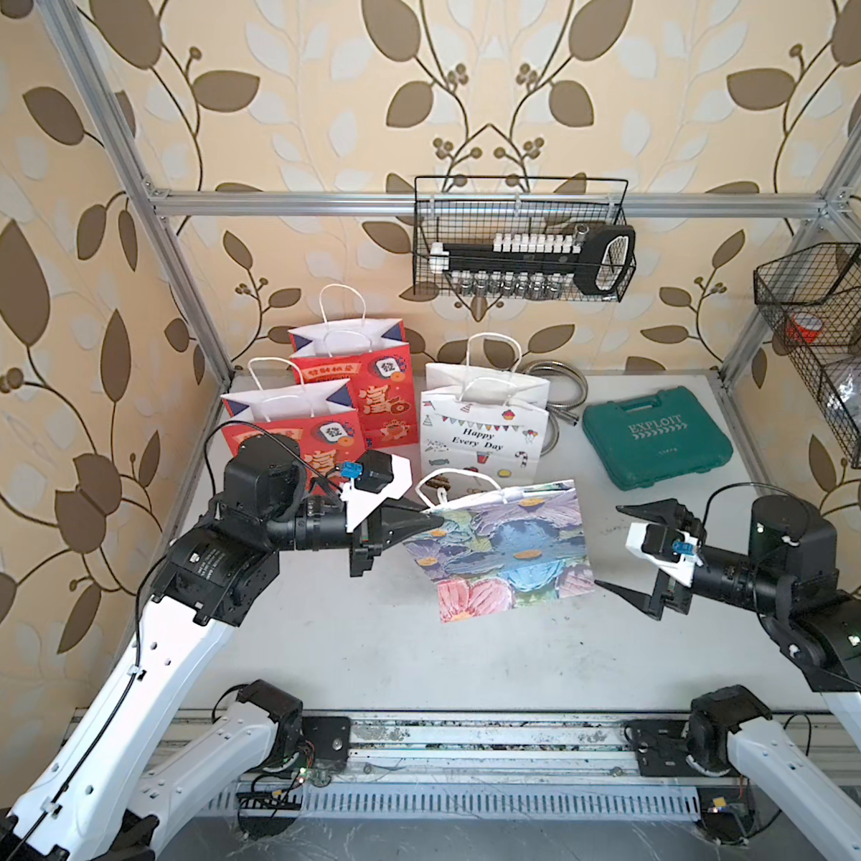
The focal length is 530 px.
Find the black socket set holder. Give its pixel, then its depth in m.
(591, 260), 0.849 m
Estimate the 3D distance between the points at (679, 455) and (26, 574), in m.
1.066
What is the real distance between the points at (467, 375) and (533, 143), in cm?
39.5
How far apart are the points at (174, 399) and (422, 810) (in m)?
0.848
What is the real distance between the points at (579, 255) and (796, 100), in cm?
40.2
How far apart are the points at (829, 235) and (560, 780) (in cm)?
97.9
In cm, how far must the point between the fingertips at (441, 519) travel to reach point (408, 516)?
4.7
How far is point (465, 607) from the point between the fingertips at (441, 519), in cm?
18.2
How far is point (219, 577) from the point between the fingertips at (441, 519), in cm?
23.2
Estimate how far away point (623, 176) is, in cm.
90.0
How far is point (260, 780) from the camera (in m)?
0.731
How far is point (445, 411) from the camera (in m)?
0.855
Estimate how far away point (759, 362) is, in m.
1.188
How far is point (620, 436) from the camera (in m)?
1.055
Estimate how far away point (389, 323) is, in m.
0.951
